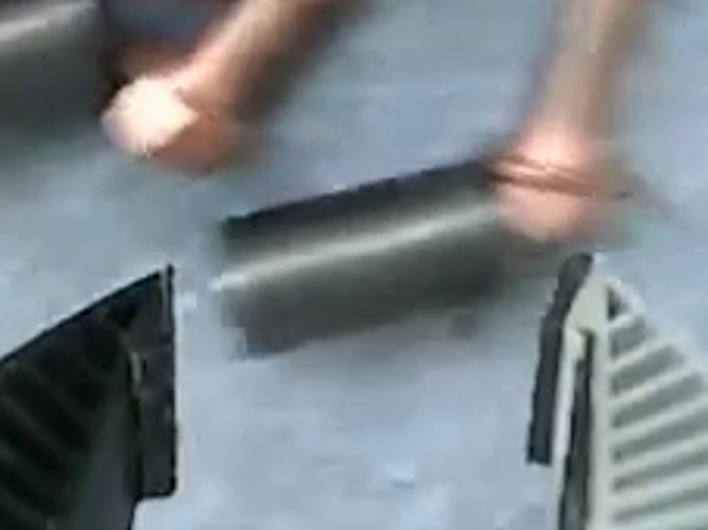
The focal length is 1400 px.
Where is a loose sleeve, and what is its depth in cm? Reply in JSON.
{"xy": [341, 254], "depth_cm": 17.2}
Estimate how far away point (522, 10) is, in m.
0.179
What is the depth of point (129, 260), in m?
0.189
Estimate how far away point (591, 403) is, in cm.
11.2
